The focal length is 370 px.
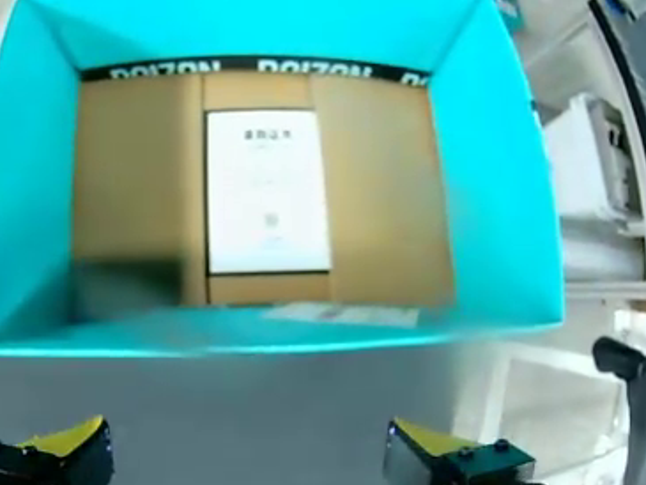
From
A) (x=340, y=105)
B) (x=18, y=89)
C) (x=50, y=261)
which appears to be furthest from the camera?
(x=340, y=105)

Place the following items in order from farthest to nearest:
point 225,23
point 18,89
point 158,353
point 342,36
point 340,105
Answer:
point 340,105 → point 342,36 → point 225,23 → point 18,89 → point 158,353

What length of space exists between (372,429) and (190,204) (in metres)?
0.286

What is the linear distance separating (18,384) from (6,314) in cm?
16.7

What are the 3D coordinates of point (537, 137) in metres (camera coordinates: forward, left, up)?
(0.248, -0.167, 0.085)

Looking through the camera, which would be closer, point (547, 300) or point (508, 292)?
point (547, 300)

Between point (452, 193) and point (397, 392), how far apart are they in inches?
8.23

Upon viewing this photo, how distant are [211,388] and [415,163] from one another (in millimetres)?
304

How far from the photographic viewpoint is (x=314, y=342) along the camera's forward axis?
19.2cm

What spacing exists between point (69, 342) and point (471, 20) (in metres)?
0.418

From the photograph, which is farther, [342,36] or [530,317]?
[342,36]

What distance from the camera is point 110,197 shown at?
319 mm

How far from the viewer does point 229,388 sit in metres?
0.322

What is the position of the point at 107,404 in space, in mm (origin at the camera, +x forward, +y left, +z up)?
(295, 207, -155)

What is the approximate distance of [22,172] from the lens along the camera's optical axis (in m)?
0.218

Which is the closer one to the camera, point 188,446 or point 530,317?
point 530,317

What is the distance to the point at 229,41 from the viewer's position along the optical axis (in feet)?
1.030

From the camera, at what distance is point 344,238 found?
1.178ft

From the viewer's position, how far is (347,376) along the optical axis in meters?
0.346

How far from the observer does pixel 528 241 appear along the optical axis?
266 millimetres

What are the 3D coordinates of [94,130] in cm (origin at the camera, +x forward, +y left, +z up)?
(32.3, 22.6, 12.5)

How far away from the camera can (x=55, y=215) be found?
275 mm

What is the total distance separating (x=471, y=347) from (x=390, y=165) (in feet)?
0.693
